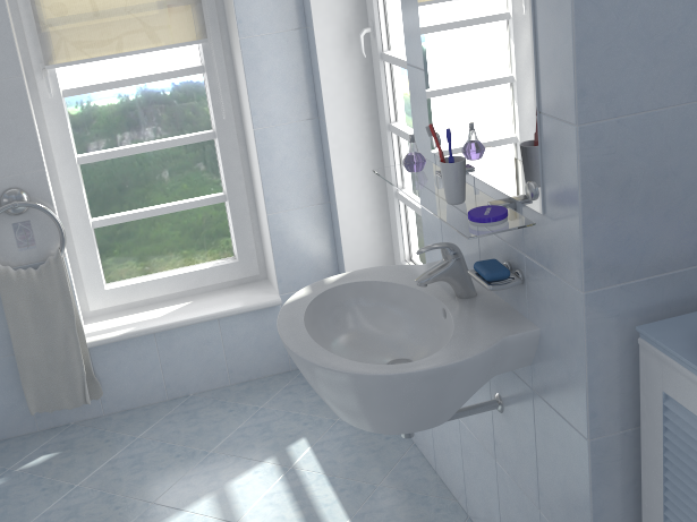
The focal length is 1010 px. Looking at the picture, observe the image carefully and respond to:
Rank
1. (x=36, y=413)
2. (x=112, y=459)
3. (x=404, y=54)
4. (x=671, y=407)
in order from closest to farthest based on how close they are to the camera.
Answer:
1. (x=671, y=407)
2. (x=404, y=54)
3. (x=112, y=459)
4. (x=36, y=413)

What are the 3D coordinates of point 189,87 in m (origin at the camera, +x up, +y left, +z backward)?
(0.66, 0.60, -3.80)

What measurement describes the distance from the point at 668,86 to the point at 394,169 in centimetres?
84

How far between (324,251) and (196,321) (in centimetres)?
57

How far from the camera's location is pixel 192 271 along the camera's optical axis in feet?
13.1

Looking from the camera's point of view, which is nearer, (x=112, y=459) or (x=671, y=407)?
(x=671, y=407)

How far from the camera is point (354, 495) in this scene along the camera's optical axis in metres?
3.18

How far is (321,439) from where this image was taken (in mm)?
3521

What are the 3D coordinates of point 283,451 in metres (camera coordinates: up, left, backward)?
(-0.66, 0.23, -3.48)

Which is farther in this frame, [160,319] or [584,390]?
[160,319]

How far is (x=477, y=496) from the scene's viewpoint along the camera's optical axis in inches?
113

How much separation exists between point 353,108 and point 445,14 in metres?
1.37

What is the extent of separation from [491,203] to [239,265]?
200 cm

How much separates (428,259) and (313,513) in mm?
895

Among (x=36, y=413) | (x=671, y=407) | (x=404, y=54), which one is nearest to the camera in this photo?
(x=671, y=407)

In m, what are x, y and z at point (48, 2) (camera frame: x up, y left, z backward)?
(0.91, 1.06, -3.53)

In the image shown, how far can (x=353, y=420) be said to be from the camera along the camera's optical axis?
2.28 metres

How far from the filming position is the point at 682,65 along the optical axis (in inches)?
74.1

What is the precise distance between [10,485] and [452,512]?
61.5 inches

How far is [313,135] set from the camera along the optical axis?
12.4 ft

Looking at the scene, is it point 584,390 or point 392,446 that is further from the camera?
point 392,446

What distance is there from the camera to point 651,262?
78.6 inches

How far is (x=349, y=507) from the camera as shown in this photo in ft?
10.2
